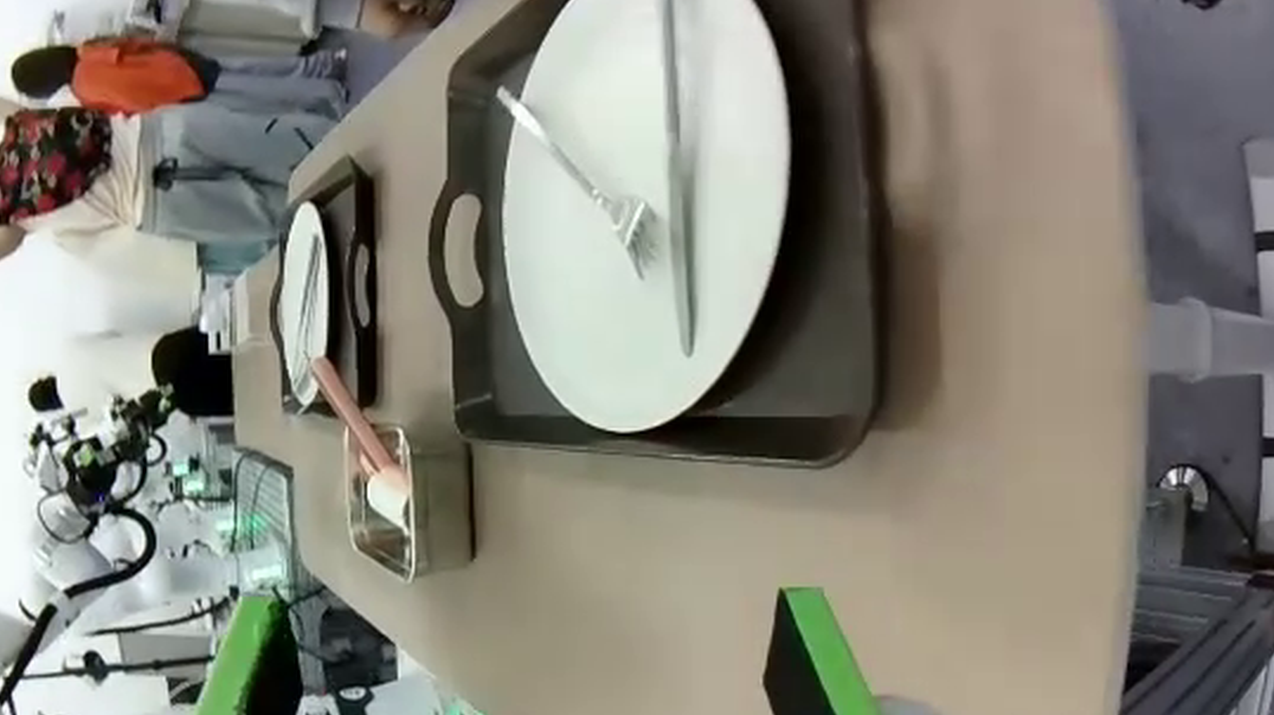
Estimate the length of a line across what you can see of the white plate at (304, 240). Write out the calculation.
Actual size ≈ 27.0 cm
Edges: (304, 204), (304, 406)
Size in the image = 406 - 204 = 202 px
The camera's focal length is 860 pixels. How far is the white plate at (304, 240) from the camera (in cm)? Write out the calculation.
Distance from the camera = focal length * actual size / size in the image = 860 * 27.0 / 202 = 115.0 cm
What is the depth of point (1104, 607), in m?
0.243
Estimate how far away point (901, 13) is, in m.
0.308
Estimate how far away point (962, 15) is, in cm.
28.2
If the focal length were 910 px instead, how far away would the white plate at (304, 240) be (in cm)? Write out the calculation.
Distance from the camera = focal length * actual size / size in the image = 910 * 27.0 / 202 = 121.6 cm
